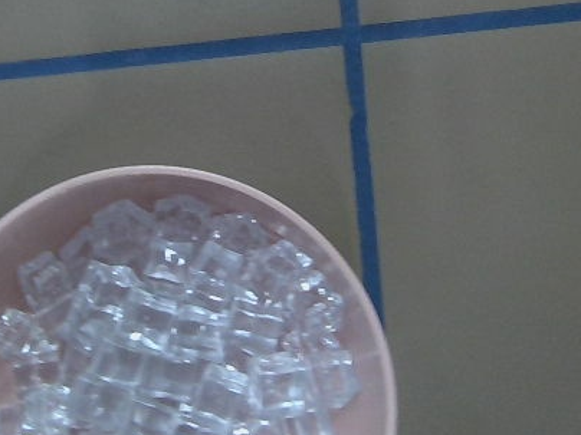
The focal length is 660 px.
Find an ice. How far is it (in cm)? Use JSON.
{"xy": [15, 336], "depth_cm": 32.6}
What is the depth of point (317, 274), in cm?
31.2
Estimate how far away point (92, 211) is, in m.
0.325
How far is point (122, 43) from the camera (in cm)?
37.8
